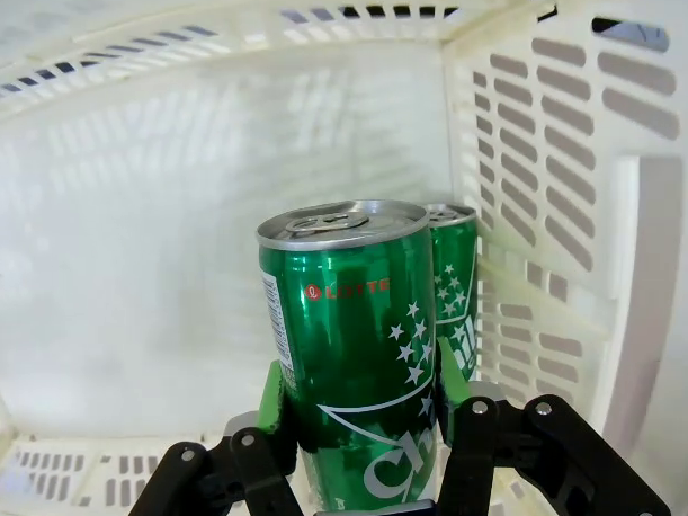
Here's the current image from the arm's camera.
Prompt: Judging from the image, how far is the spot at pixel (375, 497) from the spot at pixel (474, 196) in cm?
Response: Approximately 15.7 cm.

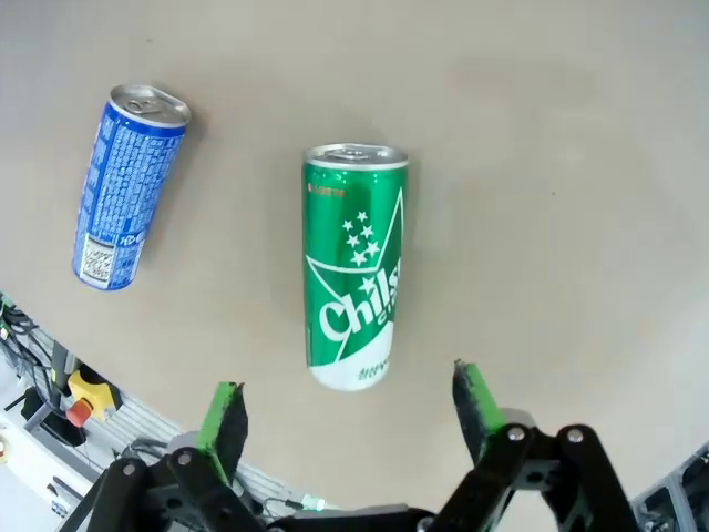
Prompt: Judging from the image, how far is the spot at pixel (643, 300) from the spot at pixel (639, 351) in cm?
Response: Approximately 4.3 cm.

